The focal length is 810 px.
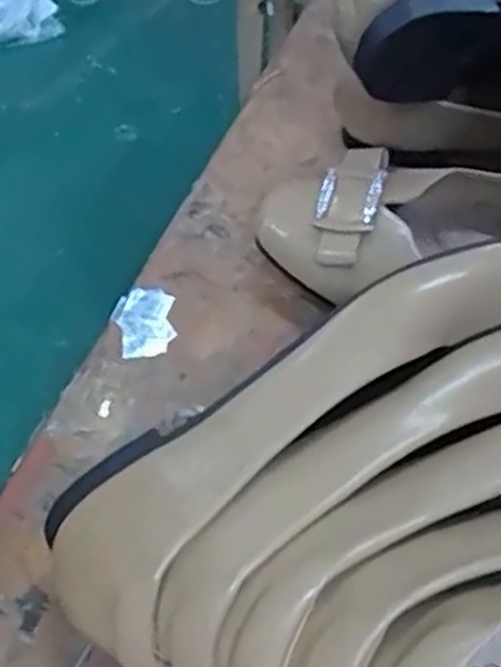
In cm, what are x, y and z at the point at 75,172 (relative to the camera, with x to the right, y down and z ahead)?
(-31.9, -29.4, 152.6)

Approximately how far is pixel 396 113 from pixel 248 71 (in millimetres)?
913

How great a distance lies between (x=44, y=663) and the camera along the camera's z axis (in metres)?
0.291

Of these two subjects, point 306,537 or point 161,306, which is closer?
point 306,537

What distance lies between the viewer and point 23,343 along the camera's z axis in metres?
1.319

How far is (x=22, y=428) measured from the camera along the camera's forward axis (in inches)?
49.00

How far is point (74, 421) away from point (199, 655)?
141mm

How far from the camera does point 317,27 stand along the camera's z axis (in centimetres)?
53.4

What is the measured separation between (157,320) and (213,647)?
18.2cm

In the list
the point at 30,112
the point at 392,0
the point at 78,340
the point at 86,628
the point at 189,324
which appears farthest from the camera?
the point at 30,112

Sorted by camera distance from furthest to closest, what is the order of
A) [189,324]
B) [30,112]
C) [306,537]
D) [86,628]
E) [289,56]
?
[30,112] > [289,56] > [189,324] > [86,628] > [306,537]

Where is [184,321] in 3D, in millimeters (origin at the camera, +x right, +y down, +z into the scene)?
(-32, -5, 394)

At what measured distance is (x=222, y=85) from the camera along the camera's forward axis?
1752 millimetres

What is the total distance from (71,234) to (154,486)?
1200 millimetres

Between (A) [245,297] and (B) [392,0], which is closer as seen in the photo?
(B) [392,0]

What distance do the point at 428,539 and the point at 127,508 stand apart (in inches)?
3.87

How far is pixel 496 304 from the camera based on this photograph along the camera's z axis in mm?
280

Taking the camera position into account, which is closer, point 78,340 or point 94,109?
point 78,340

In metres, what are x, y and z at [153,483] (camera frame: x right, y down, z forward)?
(-0.032, 0.050, 0.268)

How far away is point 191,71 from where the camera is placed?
5.842 ft

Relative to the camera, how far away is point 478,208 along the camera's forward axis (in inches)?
16.09

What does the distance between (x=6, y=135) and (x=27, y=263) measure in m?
0.391

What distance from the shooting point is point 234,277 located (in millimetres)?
409
